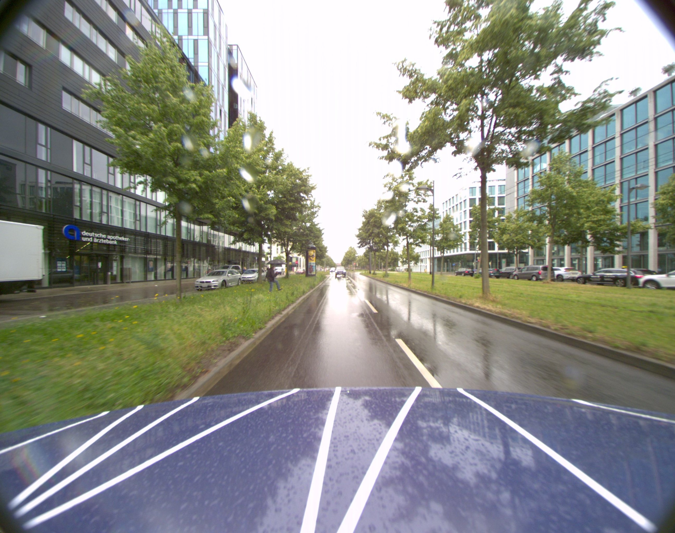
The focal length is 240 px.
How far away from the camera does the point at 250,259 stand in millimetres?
48925

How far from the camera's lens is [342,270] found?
134ft

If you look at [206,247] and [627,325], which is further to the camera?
[206,247]

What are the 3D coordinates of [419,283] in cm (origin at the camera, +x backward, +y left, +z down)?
(-2341, -793, 140)

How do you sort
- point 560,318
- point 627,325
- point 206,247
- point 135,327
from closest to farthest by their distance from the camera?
point 135,327, point 627,325, point 560,318, point 206,247

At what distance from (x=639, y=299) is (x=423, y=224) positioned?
37.2ft

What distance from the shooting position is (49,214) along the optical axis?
52.2 feet

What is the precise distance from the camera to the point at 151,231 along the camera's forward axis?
24.8m

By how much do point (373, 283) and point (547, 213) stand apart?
51.3ft

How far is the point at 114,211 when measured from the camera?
20674 mm

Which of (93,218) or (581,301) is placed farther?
(93,218)

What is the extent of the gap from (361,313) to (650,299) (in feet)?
47.1

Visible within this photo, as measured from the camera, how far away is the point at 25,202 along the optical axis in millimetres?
14607

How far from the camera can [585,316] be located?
7.37m

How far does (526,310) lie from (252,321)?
367 inches

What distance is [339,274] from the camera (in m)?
40.0

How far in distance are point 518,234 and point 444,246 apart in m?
11.7

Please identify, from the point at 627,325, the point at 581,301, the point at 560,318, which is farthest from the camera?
the point at 581,301

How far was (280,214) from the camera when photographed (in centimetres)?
1682

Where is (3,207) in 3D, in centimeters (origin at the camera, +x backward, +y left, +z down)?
(-1341, 1898, -350)

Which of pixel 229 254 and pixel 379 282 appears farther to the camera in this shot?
pixel 229 254

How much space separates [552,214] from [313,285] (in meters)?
19.3

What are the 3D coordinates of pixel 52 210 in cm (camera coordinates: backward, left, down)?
(-1608, 1940, -400)
